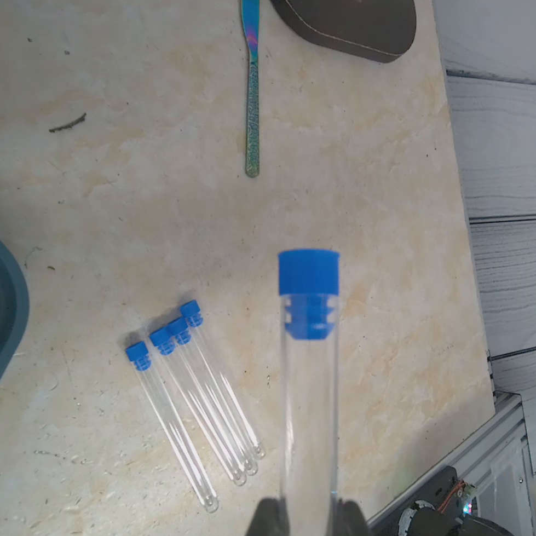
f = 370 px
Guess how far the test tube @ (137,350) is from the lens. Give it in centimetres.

29.6 cm.

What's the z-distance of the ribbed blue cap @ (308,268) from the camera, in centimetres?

7.9 cm.

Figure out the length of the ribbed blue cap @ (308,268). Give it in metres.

0.013 m.

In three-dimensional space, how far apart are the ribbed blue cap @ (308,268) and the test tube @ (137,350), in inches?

10.1 in.

